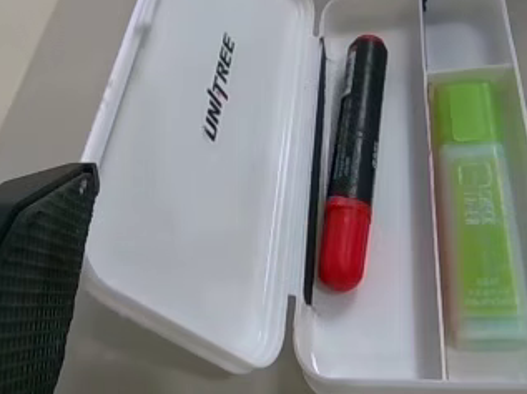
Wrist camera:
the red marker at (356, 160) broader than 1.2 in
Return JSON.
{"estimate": false}
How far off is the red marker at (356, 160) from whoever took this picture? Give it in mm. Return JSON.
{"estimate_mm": 255}
